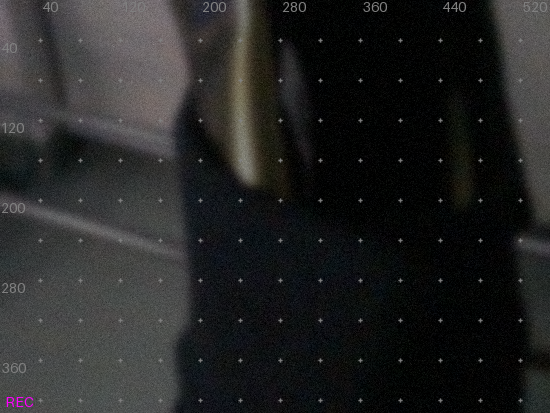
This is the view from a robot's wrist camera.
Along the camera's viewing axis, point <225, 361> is 3 inches out.
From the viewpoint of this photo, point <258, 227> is 3 inches away.
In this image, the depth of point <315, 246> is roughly 3 inches.
